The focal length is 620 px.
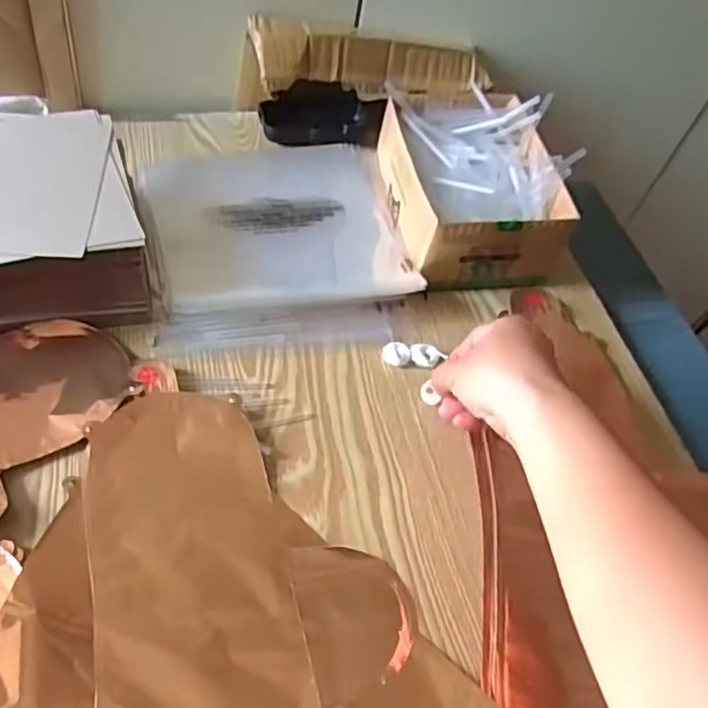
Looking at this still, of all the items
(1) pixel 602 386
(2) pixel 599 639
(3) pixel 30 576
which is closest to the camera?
(2) pixel 599 639

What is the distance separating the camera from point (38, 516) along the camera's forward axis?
37.6 cm

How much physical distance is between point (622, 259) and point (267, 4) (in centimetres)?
44.7

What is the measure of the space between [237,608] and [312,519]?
82 mm

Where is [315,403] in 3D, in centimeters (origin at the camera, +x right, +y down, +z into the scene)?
(-3.3, 4.1, 48.5)

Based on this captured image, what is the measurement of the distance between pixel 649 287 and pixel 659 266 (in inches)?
26.44

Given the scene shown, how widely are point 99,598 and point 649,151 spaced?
975 mm

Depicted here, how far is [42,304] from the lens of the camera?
478mm

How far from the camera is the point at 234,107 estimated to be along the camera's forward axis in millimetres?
739

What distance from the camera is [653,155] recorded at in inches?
40.34

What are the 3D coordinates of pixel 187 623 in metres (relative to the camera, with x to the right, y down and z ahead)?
(-0.102, 0.166, 0.347)

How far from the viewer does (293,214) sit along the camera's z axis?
611mm

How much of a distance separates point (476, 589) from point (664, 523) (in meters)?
0.142

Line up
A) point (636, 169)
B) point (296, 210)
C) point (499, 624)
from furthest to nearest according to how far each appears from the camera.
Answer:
point (636, 169), point (296, 210), point (499, 624)

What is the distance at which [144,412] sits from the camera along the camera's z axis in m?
0.440

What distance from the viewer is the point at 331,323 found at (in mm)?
542

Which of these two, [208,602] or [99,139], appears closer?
[208,602]

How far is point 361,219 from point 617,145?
0.579 meters

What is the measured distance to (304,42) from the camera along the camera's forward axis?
684mm

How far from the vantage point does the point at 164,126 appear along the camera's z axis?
2.313 ft

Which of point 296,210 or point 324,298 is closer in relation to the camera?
point 324,298

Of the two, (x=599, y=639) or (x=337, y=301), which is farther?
(x=337, y=301)

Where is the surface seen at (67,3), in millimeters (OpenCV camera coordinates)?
(-276, -323, 623)
